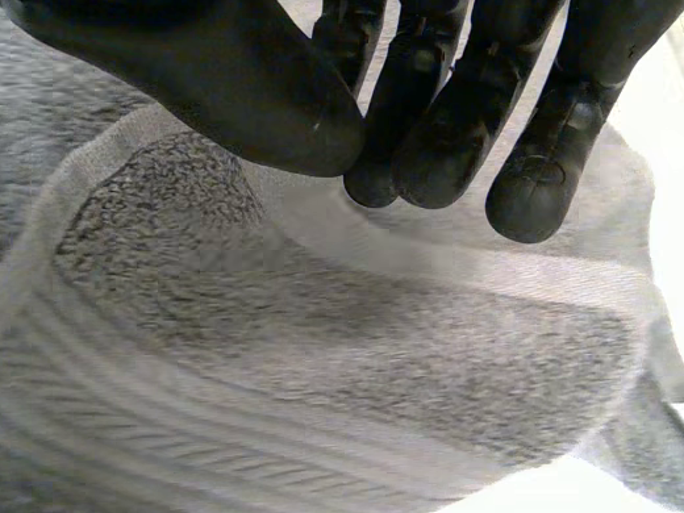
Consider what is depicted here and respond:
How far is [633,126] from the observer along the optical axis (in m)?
0.43

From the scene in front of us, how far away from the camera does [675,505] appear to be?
9.86 inches

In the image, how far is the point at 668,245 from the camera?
0.40 meters

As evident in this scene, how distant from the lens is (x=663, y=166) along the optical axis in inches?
17.65
